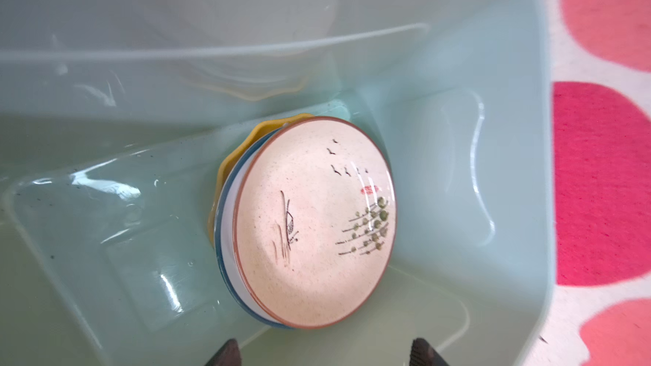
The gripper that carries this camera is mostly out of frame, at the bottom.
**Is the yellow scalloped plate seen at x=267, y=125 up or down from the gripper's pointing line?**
up

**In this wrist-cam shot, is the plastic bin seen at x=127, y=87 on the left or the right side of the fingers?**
left

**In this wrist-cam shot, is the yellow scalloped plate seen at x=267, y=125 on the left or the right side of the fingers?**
left

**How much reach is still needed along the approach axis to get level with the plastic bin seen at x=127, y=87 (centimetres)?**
around 5.4 cm

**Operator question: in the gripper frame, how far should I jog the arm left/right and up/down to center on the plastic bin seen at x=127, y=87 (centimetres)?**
8.2 cm left, 8.4 cm up

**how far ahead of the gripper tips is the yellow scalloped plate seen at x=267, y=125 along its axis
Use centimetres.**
around 18.1 cm

